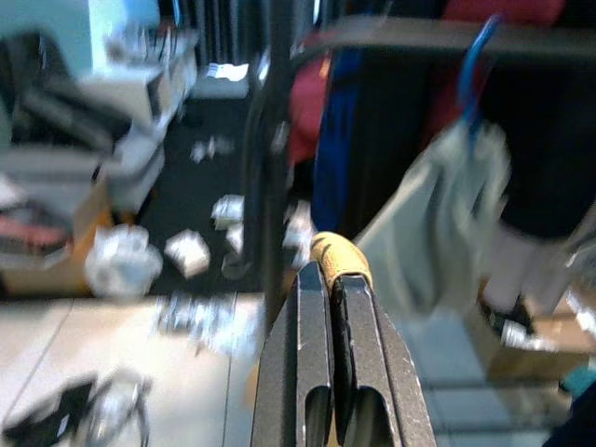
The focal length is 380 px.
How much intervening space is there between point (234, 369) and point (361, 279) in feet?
3.350

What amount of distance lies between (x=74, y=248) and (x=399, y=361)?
1.223m

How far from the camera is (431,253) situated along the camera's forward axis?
0.330 m

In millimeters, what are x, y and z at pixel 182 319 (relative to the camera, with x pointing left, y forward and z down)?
(352, 1129, 293)

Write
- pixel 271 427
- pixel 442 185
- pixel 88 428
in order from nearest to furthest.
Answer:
pixel 271 427, pixel 442 185, pixel 88 428

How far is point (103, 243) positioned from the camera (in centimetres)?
111.3

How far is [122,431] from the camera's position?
2.873 feet

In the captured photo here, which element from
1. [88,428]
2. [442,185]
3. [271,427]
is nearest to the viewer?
[271,427]

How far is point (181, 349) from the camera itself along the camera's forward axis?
106.1 centimetres

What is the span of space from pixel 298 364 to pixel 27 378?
1.200 m

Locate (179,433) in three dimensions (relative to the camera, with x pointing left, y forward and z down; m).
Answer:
(0.283, 0.883, 0.497)

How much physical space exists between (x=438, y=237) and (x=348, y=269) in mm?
251

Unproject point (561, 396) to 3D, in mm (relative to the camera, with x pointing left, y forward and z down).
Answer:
(-660, 948, 440)

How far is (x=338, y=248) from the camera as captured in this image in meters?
0.104

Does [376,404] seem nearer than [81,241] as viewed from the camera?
Yes

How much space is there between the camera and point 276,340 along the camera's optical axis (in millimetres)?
77

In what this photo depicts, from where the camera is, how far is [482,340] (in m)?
1.019

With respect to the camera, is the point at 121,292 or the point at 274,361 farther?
the point at 121,292

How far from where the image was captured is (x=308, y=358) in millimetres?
70

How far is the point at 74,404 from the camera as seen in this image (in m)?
0.894

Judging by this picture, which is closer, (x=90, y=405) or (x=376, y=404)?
(x=376, y=404)

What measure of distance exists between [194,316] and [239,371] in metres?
0.234

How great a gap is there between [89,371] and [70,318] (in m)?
0.217
